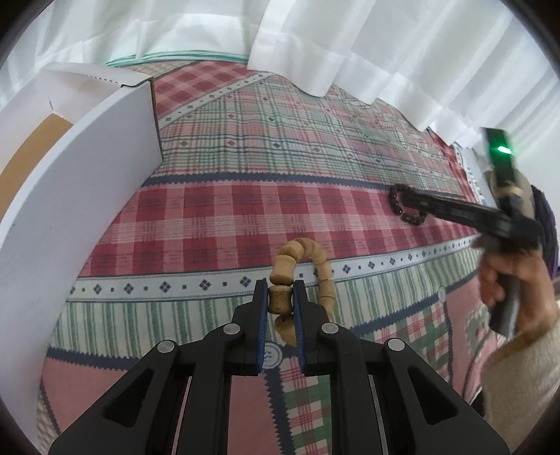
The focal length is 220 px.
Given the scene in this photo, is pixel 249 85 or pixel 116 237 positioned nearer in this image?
pixel 116 237

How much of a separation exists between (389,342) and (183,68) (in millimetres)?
434

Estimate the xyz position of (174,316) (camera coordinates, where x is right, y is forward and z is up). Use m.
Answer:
(-0.081, 0.145, -0.066)

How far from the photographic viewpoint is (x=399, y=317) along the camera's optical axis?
0.20 m

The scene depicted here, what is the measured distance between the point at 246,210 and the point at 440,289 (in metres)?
0.28

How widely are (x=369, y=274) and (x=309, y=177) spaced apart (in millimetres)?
124

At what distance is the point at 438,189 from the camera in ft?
1.07

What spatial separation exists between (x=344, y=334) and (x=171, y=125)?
26.7cm

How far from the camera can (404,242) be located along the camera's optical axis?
240 mm

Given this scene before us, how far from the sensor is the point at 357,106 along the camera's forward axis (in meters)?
0.35

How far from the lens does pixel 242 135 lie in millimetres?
236

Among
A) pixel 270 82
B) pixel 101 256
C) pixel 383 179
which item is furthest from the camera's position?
pixel 270 82

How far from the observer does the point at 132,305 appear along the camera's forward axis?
0.449ft

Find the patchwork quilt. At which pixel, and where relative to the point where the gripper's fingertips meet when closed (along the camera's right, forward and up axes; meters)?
(217, 224), offset (-0.053, 0.055, 0.041)

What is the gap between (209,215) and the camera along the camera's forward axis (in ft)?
0.61

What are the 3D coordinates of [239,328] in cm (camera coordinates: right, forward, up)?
(-1.4, 7.2, -3.5)

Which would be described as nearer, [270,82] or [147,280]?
[147,280]

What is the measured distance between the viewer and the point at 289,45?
0.26 m

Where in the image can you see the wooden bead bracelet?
[308, 277]
